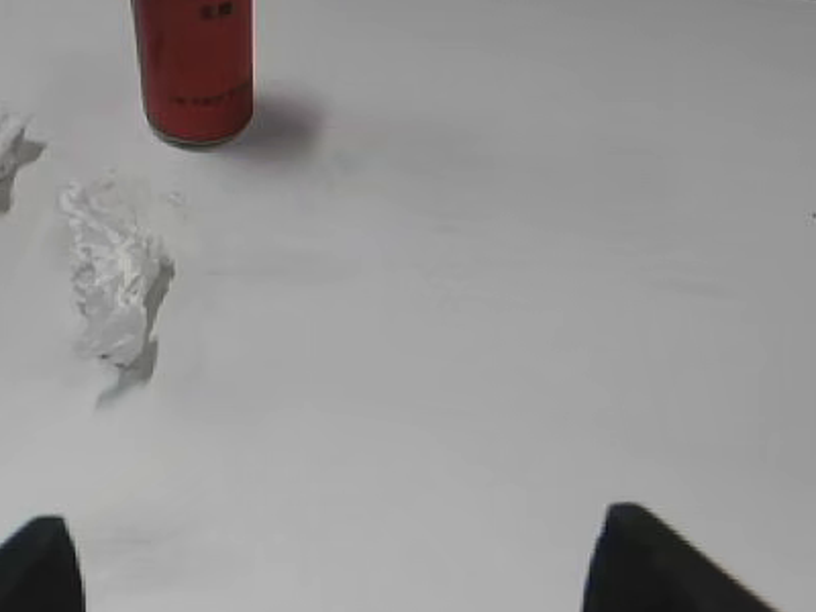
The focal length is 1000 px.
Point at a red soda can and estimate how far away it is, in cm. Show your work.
Location: (188, 37)
Edge pixels: (138, 41), (254, 38)
Span in pixels = sqrt((254 - 138)^2 + (41 - 38)^2) = 116 px
Actual span: about 5.2 cm
Depth = focal length * actual span / span in pixels = 1000 * 5.2 / 116 = 44.8 cm
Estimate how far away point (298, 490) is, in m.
0.366
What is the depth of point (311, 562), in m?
0.348
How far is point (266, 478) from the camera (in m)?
0.368
